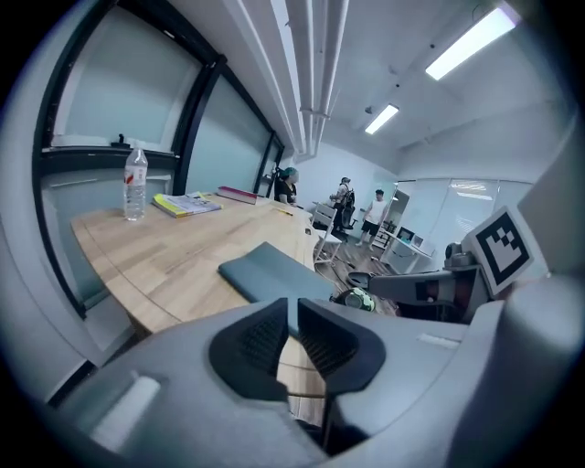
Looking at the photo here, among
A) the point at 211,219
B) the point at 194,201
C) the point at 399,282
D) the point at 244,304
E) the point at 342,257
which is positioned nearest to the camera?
the point at 399,282

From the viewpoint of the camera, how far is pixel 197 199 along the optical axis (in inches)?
23.27

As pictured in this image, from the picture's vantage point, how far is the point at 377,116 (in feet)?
6.390

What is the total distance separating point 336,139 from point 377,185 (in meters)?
1.941

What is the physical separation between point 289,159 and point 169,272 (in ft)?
11.448

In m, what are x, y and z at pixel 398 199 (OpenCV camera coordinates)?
(3.629, -1.129, 3.945)

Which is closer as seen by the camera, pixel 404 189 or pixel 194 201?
pixel 194 201

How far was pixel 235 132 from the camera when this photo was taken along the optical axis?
1327 millimetres

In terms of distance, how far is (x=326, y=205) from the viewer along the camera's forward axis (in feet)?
13.785

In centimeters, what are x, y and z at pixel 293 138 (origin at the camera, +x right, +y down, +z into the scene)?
(5.7, -201.6, 260.9)

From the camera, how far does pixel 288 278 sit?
11.66 inches

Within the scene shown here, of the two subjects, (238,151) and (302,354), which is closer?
(302,354)

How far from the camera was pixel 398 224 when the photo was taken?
3.216m

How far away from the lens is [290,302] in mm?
241

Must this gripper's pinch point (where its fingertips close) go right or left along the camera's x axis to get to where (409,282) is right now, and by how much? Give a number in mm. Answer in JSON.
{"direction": "right", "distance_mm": 122}

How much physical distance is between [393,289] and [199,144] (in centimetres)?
146.9

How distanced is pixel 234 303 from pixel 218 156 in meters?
1.535

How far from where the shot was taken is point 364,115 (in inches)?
106.06

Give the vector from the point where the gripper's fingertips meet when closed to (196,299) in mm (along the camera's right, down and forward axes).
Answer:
(-163, 56, 79)

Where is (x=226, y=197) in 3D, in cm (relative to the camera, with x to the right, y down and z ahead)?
(-44.3, -23.9, 87.8)

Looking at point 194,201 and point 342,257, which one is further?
point 342,257

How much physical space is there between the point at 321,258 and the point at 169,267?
2.192 meters

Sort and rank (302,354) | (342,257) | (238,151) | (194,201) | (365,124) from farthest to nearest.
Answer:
(365,124) > (342,257) > (238,151) > (194,201) > (302,354)

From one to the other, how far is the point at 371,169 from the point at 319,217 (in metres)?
3.407

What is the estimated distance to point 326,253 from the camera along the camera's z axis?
8.303 feet

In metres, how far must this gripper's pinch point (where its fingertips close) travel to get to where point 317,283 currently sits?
0.205

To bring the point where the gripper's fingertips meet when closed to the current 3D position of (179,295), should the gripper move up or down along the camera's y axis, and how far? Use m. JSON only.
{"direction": "down", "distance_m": 0.050}
